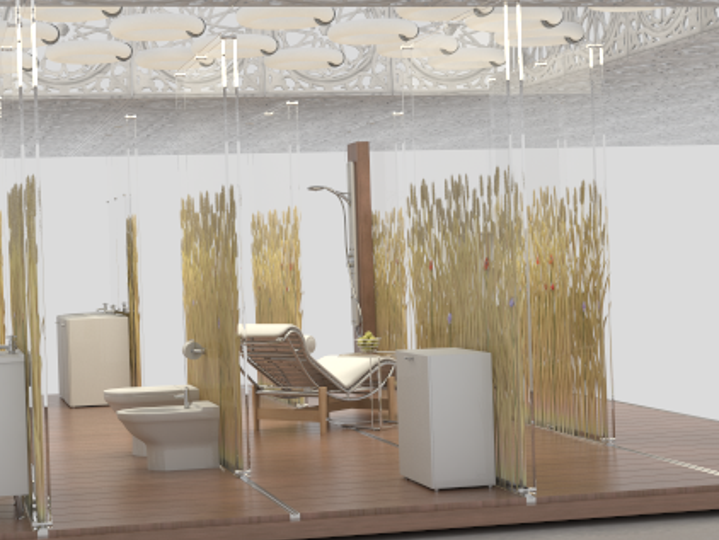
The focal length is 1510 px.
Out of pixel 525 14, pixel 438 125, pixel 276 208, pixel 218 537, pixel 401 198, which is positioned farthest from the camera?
pixel 401 198

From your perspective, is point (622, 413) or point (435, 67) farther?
point (622, 413)

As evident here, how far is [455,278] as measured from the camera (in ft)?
28.7

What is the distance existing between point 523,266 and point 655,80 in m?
6.61

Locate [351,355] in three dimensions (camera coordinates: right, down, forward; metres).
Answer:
(-0.06, 0.63, 11.22)

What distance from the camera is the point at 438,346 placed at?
29.8 ft

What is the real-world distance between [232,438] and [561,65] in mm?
3493

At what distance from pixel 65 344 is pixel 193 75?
184 inches

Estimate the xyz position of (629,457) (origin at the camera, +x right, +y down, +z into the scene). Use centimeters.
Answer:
(163, 114, 931)

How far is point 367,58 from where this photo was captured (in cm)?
1428

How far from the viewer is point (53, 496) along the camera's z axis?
828 centimetres

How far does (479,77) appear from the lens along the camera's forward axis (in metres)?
8.26

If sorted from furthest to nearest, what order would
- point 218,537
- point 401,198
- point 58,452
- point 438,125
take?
point 401,198, point 58,452, point 438,125, point 218,537

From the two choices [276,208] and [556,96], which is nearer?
[556,96]

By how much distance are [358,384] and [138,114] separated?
5121 millimetres

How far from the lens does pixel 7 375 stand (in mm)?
7514

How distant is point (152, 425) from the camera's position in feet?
30.0

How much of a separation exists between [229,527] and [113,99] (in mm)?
7134

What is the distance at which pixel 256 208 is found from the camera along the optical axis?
14.1 metres

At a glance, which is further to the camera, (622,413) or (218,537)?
(622,413)

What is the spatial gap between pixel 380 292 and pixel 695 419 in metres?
4.22

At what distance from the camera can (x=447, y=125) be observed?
8.80m

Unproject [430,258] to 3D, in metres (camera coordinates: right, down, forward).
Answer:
(0.42, -0.07, 9.19)
